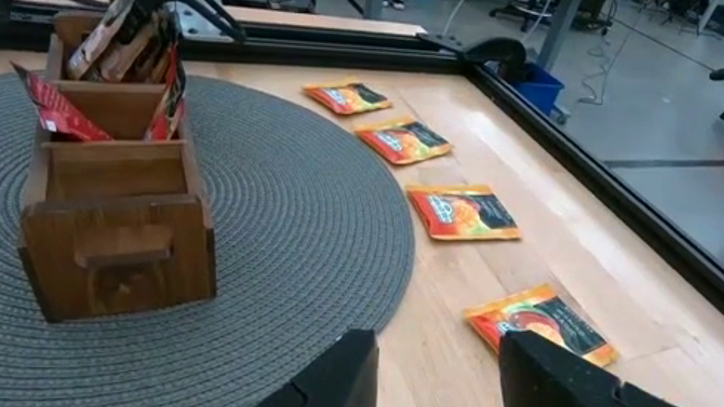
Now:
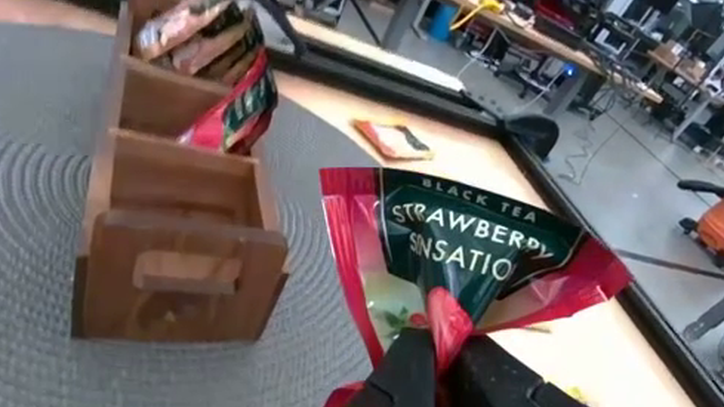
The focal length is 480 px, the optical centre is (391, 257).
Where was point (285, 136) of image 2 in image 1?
[229, 117]
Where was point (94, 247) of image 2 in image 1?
[28, 239]
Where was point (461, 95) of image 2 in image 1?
[417, 39]
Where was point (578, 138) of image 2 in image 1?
[592, 56]
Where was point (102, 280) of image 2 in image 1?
[50, 266]
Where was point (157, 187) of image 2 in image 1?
[104, 185]
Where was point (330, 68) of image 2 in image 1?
[277, 46]
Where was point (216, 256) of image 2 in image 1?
[141, 225]
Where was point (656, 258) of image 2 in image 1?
[703, 159]
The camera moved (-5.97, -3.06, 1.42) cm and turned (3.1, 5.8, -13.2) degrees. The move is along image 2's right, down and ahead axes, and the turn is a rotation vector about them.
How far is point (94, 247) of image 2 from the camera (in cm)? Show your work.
In image 1: (28, 239)
Lens distortion: small
With the camera's turn undone = (28, 239) rotated by (-3.1, -5.8, 13.2) degrees = (-40, 169)
Disparity in x = -40 - 94 = -134 px
Pixels from centre = -40 - 391 = -431 px
Depth = (focal length · move right - pixels from centre · move ahead) / disparity = (480 · (-5.97) - (-431) · 1.42) / (-134) = (-2865.6 - (-612.02)) / (-134) = -2253.58 / (-134) = 16.8 cm
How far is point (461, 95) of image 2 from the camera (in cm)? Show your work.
In image 1: (417, 39)
Lens distortion: small
With the camera's turn undone = (417, 39) rotated by (-3.1, -5.8, 13.2) degrees = (414, 76)
Disparity in x = 414 - 461 = -47 px
Pixels from centre = 414 - 391 = 23 px
Depth = (focal length · move right - pixels from centre · move ahead) / disparity = (480 · (-5.97) - 23 · 1.42) / (-47) = (-2865.6 - 32.66) / (-47) = -2898.26 / (-47) = 61.7 cm
